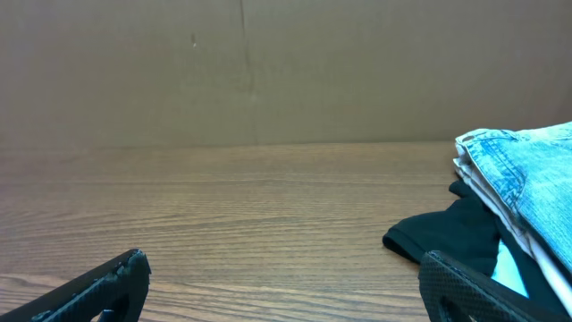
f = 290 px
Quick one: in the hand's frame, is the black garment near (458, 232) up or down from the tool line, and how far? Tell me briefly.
You'd move 14.4 cm down.
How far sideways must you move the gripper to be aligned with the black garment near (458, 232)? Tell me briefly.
I'd say 20.1 cm right.
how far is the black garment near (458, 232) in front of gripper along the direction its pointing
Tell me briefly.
Roughly 19.9 cm.
